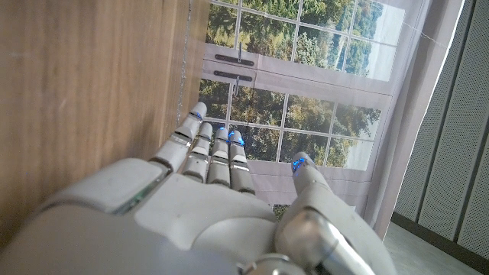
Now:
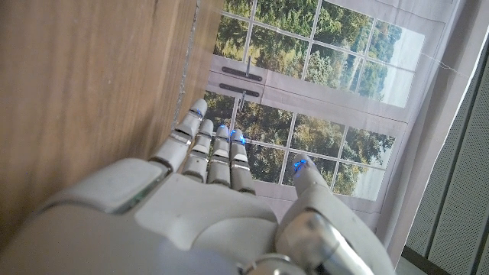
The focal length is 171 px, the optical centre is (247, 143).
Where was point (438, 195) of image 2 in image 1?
[425, 163]
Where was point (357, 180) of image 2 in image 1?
[348, 153]
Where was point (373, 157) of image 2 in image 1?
[361, 130]
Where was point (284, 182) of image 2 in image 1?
[281, 159]
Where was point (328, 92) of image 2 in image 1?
[317, 71]
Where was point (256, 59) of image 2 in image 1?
[247, 44]
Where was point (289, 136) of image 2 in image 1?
[282, 116]
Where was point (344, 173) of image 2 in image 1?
[335, 147]
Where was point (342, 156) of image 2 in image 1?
[333, 132]
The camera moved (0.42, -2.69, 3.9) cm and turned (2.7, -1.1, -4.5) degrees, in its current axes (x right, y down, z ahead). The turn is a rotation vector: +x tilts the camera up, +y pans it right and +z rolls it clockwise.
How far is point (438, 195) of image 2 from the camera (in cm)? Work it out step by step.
Match in image 1: (425, 163)
Lens distortion: small
Corrected for the turn = (425, 163) rotated by (-2.7, 1.1, 4.5) degrees = (431, 186)
Shift in y = 186 − 195 = -9 px, too small to triangulate
Estimated depth ≈ 107.5 cm
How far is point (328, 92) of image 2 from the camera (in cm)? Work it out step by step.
Match in image 1: (317, 71)
Lens distortion: small, but non-square pixels can throw off triangulation
Estimated depth ≈ 56.5 cm
